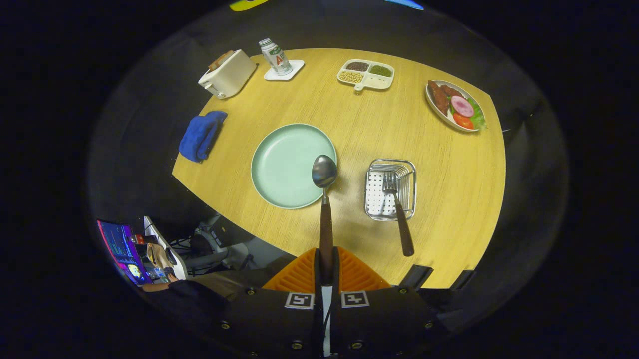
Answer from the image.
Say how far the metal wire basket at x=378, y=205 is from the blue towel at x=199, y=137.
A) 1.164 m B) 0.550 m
B
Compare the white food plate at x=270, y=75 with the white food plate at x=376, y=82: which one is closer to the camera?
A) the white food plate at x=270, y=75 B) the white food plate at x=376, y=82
B
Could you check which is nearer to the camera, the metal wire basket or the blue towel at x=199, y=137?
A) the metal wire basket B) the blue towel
A
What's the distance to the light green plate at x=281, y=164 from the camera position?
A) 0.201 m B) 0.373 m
B
